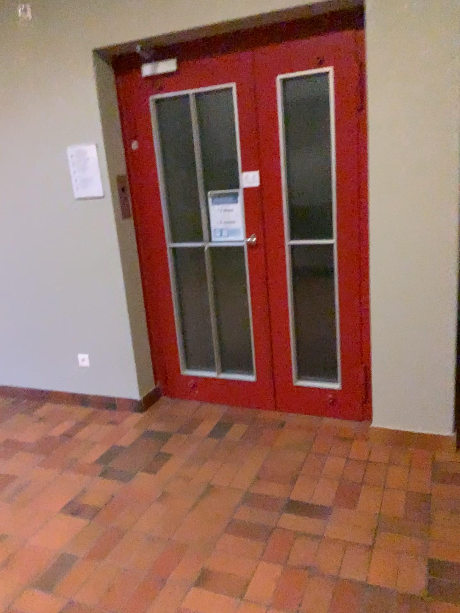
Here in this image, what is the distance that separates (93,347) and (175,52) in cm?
189

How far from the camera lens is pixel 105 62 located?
9.64 ft

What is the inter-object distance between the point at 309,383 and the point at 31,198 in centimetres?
212

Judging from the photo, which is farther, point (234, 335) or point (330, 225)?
point (234, 335)

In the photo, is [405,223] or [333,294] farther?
[333,294]

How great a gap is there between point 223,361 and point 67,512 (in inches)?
52.0

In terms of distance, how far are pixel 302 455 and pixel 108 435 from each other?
1.18m

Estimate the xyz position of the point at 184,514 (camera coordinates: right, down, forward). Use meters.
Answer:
(-0.20, 0.97, 2.30)

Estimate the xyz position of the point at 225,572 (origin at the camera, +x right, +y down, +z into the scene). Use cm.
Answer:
(-1, 104, 195)

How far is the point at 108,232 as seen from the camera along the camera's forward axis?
3.11 meters

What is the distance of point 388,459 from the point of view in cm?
258

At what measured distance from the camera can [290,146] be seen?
2.80 m

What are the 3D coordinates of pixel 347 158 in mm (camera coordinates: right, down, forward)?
(617, -739, 2652)

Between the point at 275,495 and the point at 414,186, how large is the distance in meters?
1.58

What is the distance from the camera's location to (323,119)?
2.66 meters

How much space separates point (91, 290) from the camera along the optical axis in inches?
129

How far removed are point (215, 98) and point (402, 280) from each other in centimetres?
152

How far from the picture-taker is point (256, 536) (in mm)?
2125

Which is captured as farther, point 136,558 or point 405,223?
point 405,223

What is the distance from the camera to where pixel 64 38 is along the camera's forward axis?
2891 mm

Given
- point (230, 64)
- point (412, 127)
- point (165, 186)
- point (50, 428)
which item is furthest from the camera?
point (165, 186)

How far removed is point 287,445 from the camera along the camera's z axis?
2.81m

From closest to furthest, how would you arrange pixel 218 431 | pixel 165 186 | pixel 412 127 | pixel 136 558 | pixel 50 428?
pixel 136 558, pixel 412 127, pixel 218 431, pixel 50 428, pixel 165 186
